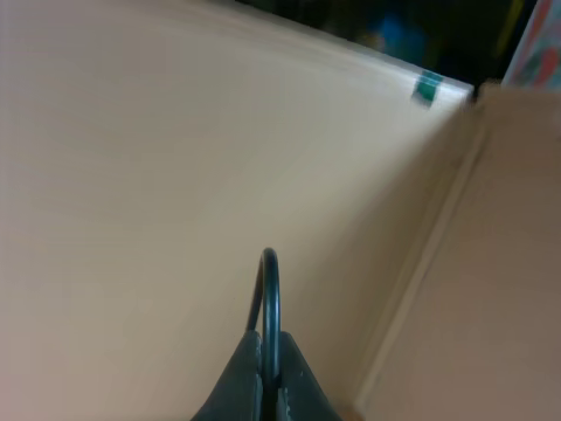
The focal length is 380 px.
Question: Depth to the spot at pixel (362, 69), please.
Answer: Somewhere near 0.636 m.

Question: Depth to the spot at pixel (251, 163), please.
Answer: Somewhere near 0.624 m.

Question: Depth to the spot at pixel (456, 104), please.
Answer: Somewhere near 0.729 m.

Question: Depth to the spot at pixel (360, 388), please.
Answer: Somewhere near 0.899 m.

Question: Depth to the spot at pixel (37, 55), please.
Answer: Somewhere near 0.470 m.

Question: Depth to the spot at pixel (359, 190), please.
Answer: Somewhere near 0.713 m.

